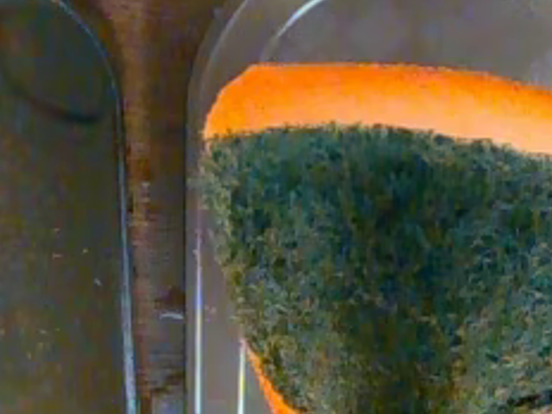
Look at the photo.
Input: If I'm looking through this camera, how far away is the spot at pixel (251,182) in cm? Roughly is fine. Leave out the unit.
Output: 9
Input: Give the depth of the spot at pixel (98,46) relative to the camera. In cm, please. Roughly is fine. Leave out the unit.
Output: 19
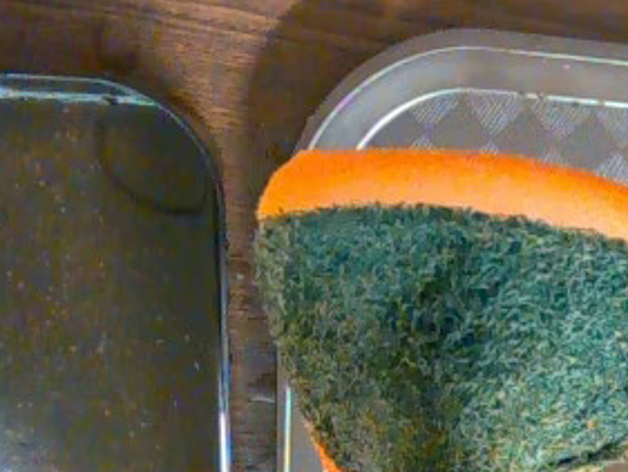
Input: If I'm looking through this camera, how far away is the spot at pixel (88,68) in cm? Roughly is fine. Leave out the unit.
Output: 20
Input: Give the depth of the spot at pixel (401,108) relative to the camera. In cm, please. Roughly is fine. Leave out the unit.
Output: 19
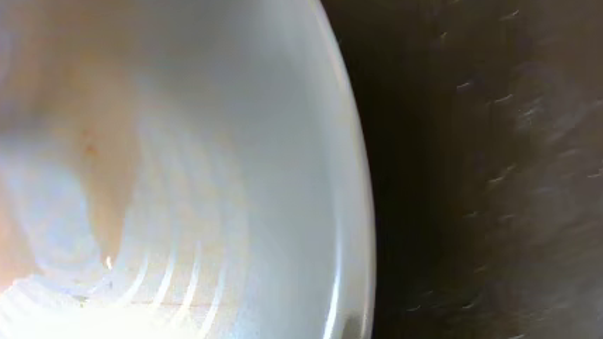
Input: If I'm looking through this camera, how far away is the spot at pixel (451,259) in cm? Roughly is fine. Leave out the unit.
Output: 9
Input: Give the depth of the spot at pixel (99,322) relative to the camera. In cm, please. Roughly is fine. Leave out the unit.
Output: 12
